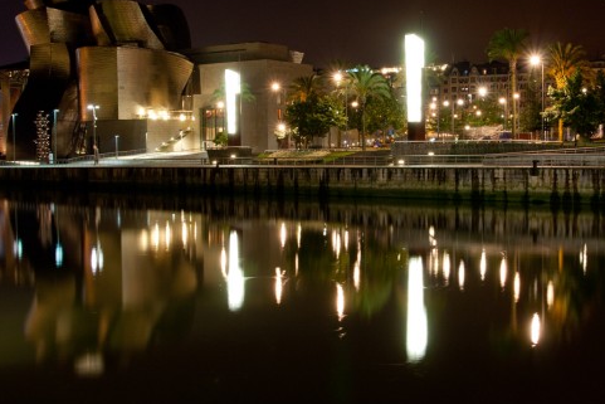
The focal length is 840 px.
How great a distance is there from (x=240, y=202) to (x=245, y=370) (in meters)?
33.4

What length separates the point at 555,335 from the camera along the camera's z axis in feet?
35.1

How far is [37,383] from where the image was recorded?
29.9ft

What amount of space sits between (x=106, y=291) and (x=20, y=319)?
8.68ft

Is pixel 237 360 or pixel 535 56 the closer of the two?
pixel 237 360

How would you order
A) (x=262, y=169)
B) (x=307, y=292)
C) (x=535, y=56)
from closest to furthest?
(x=307, y=292) → (x=262, y=169) → (x=535, y=56)

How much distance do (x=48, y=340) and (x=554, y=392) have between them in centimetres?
667

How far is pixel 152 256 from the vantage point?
69.9ft

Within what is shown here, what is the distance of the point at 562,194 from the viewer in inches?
1261

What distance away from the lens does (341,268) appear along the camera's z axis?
17.9 meters

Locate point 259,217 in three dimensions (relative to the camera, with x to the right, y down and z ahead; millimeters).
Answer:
(-1646, 596, 33284)

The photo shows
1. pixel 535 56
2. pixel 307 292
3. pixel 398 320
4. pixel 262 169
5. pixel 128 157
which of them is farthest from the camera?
pixel 128 157

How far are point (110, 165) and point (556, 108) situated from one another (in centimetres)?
3177

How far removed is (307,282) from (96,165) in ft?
143

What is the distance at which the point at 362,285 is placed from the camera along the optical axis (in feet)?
50.7

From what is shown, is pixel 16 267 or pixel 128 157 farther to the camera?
pixel 128 157

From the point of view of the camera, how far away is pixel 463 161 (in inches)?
1517

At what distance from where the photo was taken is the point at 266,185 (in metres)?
44.0

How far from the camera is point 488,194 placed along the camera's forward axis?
1343 inches

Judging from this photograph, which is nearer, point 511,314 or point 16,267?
point 511,314

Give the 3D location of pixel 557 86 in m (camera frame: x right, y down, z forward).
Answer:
(22.19, -10.07, 71.44)

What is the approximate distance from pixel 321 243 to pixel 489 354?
13.4 m

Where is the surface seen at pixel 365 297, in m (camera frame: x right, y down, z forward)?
(1.06, 1.60, 14.04)
